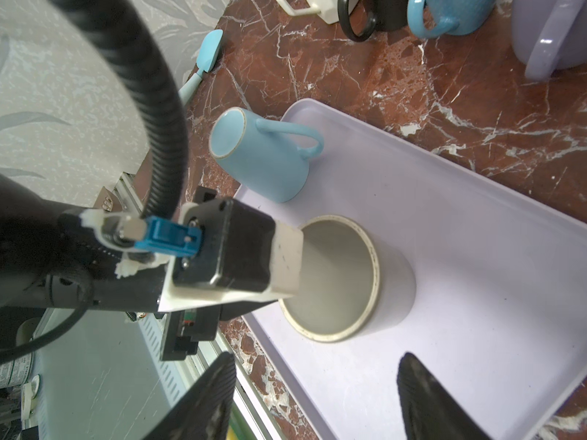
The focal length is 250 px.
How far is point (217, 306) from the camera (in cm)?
15.3
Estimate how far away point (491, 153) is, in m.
0.230
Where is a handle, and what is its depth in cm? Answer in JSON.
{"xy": [543, 60], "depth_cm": 17.4}
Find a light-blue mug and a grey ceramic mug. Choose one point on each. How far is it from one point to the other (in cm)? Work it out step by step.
Light-blue mug: at (257, 153), depth: about 26.6 cm
Grey ceramic mug: at (565, 32), depth: about 16.3 cm
Difference in the image plane: about 23.1 cm
Depth difference = 26.6 - 16.3 = 10.3 cm
Distance = sqrt(difference in the image plane^2 + depth difference^2) = sqrt(23.1^2 + 10.3^2) = 25.3 cm
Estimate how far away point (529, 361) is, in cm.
18.2
